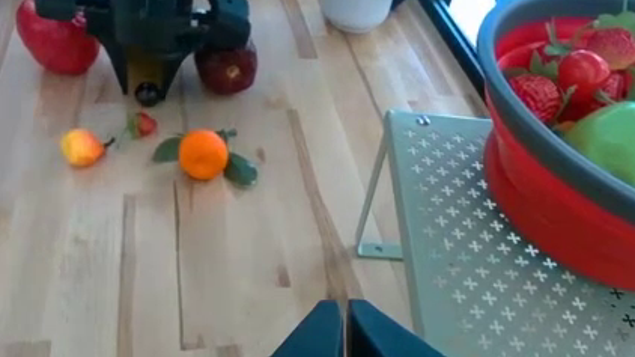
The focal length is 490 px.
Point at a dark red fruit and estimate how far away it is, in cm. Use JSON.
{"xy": [531, 86], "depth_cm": 24.9}
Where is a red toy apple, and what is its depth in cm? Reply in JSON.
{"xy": [63, 48], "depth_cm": 48.6}
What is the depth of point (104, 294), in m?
0.366
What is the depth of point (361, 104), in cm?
54.5
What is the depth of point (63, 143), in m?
0.427
